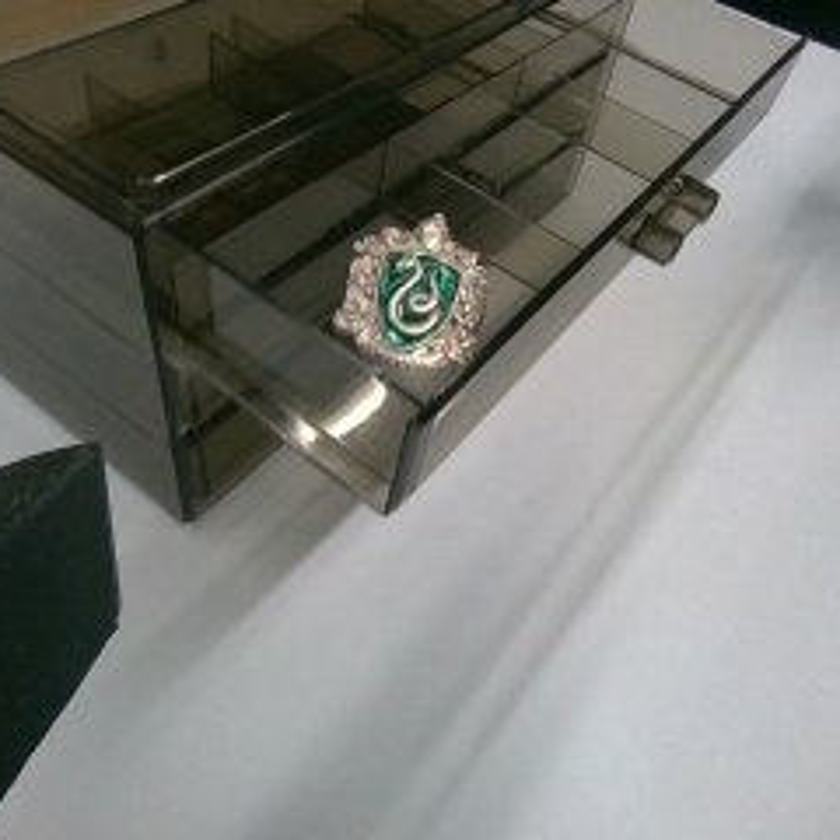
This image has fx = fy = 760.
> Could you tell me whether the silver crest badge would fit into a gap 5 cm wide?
Yes
